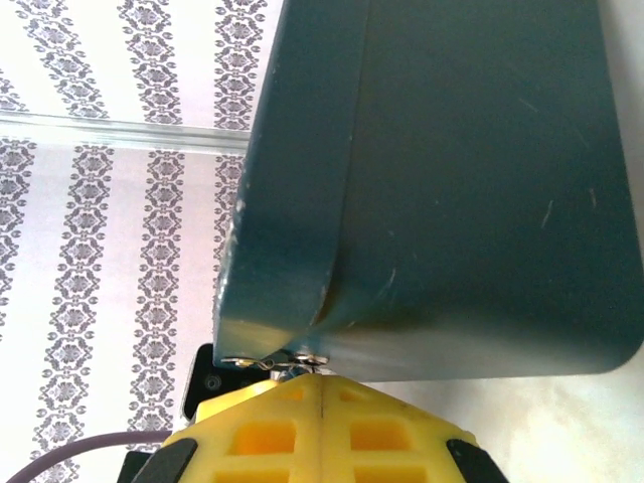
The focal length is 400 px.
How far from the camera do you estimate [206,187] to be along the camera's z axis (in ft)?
2.669

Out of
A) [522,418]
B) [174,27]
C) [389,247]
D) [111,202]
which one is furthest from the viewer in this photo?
[111,202]

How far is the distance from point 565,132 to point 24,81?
0.840 m

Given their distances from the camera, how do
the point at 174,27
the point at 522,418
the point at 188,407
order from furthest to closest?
the point at 174,27 → the point at 188,407 → the point at 522,418

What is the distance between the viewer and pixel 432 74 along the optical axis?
0.073m

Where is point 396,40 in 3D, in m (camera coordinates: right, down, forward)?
(0.014, -0.038, 0.073)

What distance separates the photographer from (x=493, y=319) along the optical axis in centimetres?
6.9

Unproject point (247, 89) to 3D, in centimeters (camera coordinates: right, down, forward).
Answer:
(-13.7, -28.5, 71.6)

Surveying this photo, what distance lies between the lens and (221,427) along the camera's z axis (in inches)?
2.66

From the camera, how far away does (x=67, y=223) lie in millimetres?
723

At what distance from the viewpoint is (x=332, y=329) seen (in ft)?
0.219

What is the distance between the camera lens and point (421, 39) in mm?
75

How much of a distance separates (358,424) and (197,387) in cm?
16.0

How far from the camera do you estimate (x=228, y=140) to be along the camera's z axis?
834 mm

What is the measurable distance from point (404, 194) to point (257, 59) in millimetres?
671

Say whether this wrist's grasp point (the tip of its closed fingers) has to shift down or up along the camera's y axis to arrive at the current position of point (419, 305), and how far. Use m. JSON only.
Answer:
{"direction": "up", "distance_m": 0.026}

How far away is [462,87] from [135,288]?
29.43 inches

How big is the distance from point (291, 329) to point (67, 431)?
0.744m

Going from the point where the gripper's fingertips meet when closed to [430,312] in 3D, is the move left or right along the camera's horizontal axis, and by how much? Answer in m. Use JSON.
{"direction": "right", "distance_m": 0.017}

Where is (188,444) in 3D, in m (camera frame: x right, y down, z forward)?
(-0.021, 0.032, 0.063)

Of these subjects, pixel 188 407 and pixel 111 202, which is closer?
pixel 188 407

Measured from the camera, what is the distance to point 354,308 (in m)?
0.062

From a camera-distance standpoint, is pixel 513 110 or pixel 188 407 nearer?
pixel 513 110

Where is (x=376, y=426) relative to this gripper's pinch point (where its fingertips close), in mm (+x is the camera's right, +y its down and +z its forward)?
(9, -3, -22)

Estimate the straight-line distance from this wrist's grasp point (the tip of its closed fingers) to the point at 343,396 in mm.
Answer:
15

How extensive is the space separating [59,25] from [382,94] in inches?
27.47

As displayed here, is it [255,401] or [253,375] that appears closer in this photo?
[255,401]
